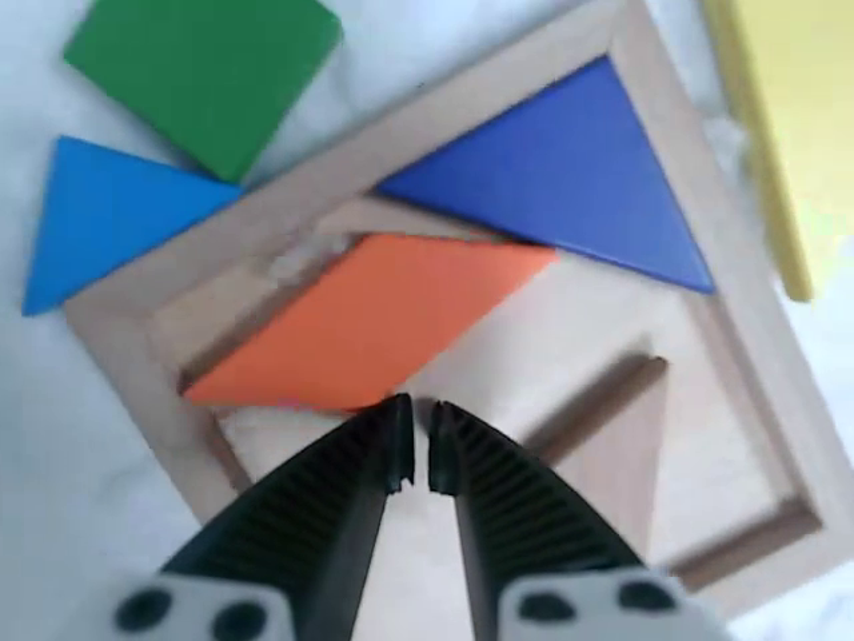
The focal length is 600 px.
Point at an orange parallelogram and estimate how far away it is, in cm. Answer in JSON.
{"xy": [367, 322], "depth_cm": 11.6}
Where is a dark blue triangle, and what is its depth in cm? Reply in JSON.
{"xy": [567, 175], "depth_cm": 11.1}
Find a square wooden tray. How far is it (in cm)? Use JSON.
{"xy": [747, 286], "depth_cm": 11.7}
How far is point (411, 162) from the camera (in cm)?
11.0
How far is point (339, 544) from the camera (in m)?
0.09
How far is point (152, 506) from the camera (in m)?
0.13
